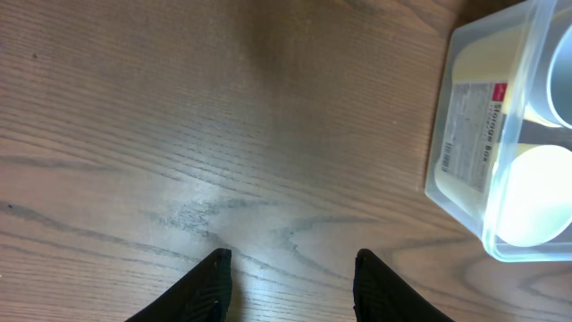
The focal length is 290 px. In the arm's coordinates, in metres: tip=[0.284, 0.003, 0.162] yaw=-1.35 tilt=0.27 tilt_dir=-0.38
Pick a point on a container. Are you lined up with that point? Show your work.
Container: pixel (499, 182)
Spot straight below the gripper: (256, 157)
Offset right in the image ~ 0.159 m
Offset up in the image ~ -0.001 m
Image right, in the arm's axes = (cos(yaw), sin(yaw)) = (cos(-1.35), sin(-1.35)) = (0.219, -0.976)
Image up, in the arm's axes = (-sin(yaw), cos(yaw)) = (0.976, 0.219)
Move = offset right * image right + offset up * image up = 0.159 * (0.219, -0.976) + (-0.001) * (0.976, 0.219) = (0.034, -0.155) m
New position = tip + move = (0.284, 0.003) + (0.034, -0.155) = (0.318, -0.152) m
Length of the move = sqrt(0.034**2 + (-0.155)**2) = 0.159 m
Lined up (within 0.02 m)? 0.159 >= 0.02, so no
